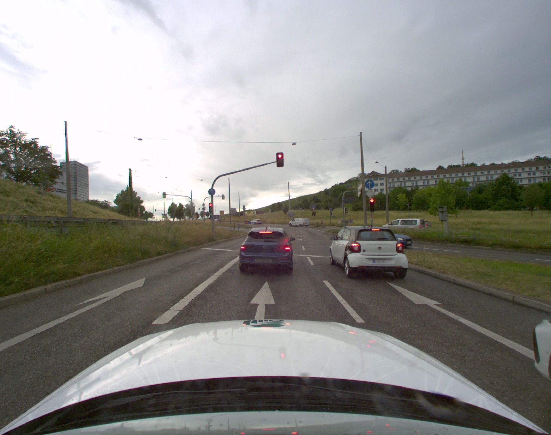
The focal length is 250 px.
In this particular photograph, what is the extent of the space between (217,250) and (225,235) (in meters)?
8.44

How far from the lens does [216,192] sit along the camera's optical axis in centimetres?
2090

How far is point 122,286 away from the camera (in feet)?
19.2

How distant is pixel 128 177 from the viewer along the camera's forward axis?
47290 mm

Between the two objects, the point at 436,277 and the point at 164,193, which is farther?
the point at 164,193

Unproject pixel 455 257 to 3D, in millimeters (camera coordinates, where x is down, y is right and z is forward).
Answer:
(1768, 7822, 11358)

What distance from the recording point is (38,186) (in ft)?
134

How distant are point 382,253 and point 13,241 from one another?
33.1 ft

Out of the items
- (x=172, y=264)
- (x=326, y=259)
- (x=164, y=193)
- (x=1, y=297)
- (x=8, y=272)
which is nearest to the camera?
(x=1, y=297)

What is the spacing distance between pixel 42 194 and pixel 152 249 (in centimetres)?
3575

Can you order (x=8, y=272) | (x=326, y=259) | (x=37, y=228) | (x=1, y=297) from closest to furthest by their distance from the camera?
1. (x=1, y=297)
2. (x=8, y=272)
3. (x=37, y=228)
4. (x=326, y=259)

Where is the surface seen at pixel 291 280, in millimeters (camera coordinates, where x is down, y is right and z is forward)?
(1704, 423, 6799)

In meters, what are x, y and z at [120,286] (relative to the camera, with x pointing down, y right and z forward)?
(1.71, -3.90, 5.90)

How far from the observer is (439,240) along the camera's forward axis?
67.1 feet

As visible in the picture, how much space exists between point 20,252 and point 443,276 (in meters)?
11.1

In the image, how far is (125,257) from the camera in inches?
347

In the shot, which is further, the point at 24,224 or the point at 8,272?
the point at 24,224

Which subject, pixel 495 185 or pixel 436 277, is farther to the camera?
pixel 495 185

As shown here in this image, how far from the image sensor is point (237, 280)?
7441mm

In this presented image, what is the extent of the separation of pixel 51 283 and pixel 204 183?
15.6 meters

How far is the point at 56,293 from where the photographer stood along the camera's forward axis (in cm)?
523

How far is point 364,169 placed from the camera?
102 ft

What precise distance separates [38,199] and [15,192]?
2.16 meters
